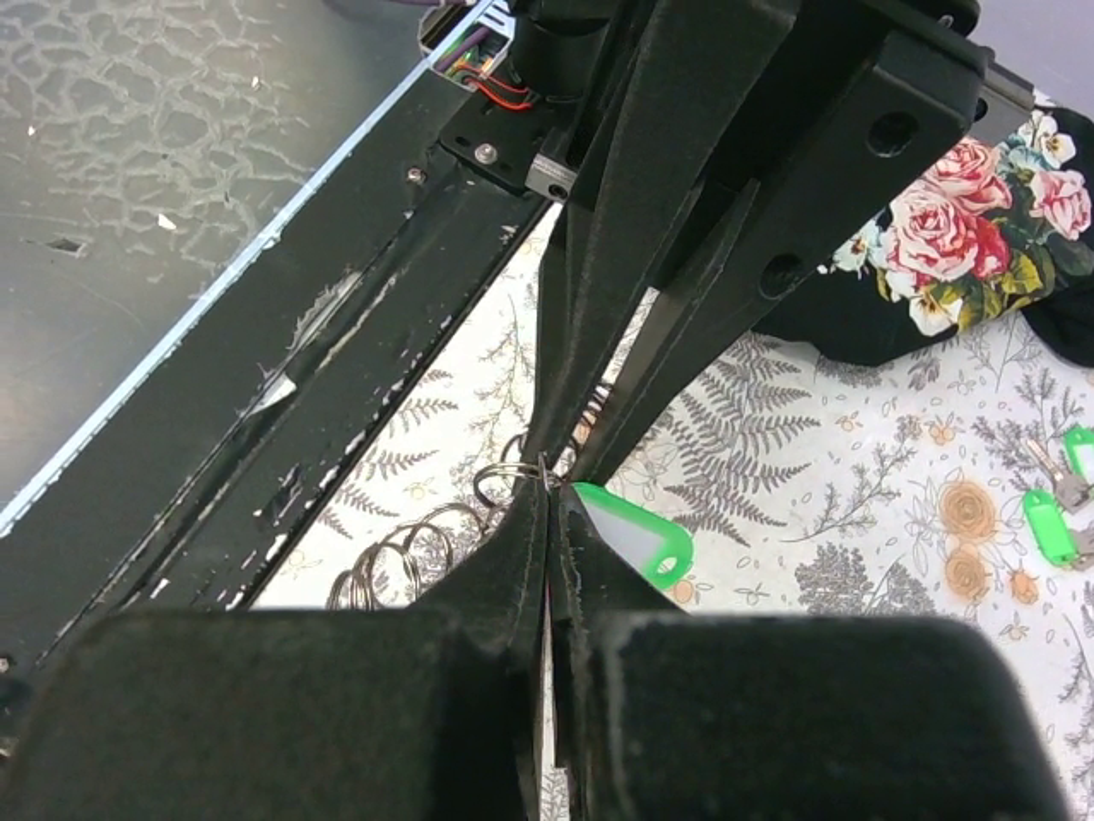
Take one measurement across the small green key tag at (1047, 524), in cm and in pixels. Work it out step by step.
Actual size ~ 5.0 cm
Endpoints: (1033, 489), (1064, 565)
Size in the image = sqrt((1064 - 1033)**2 + (565 - 489)**2) = 82 px
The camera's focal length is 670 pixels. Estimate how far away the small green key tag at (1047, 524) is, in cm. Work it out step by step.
Depth = focal length * actual size / size in the image = 670 * 5.0 / 82 = 40.9 cm
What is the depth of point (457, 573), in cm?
9.4
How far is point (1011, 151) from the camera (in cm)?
45.1
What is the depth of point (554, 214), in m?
0.45
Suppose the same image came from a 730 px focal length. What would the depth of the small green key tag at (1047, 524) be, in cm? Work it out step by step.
Depth = focal length * actual size / size in the image = 730 * 5.0 / 82 = 44.5 cm
